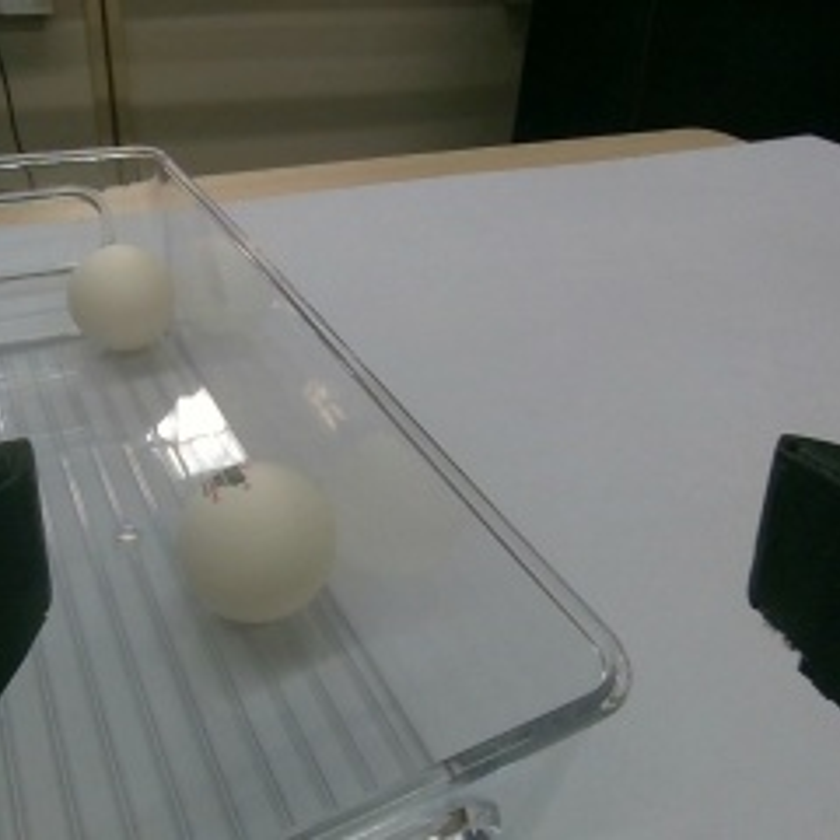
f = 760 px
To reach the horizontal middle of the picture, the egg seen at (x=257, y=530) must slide right.
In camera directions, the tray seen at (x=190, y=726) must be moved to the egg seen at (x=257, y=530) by 0.02 meters right, 0.05 meters up and 0.00 meters back.
